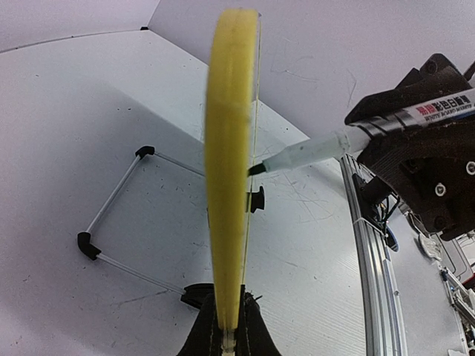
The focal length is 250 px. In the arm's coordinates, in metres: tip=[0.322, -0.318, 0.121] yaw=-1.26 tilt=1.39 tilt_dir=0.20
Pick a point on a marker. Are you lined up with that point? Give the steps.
Marker: pixel (353, 137)
Spot straight below the gripper: (154, 348)
Error right in the image ≈ 0.008 m
Error up in the image ≈ 0.028 m
Image right, in the arm's axes = (cos(yaw), sin(yaw)) = (cos(-1.26), sin(-1.26)) = (0.306, -0.952)
Image up, in the arm's axes = (-sin(yaw), cos(yaw)) = (0.952, 0.306)
Move = error right × image right + error up × image up = 0.008 × (0.306, -0.952) + 0.028 × (0.952, 0.306) = (0.029, 0.001) m
Target = tip + move = (0.322, -0.318) + (0.029, 0.001) = (0.351, -0.317) m
Length of the move = √(0.029² + 0.001²) = 0.029 m
Lined up (within 0.02 m)? 0.029 ≥ 0.02, so no
